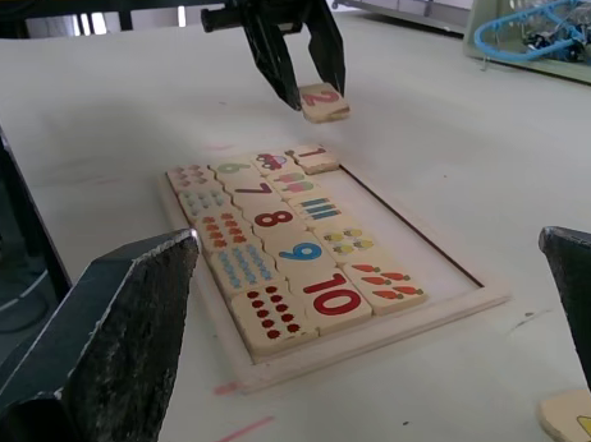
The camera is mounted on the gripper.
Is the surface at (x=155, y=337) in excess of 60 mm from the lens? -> yes
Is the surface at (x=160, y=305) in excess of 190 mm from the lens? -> no
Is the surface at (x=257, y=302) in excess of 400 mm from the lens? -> no
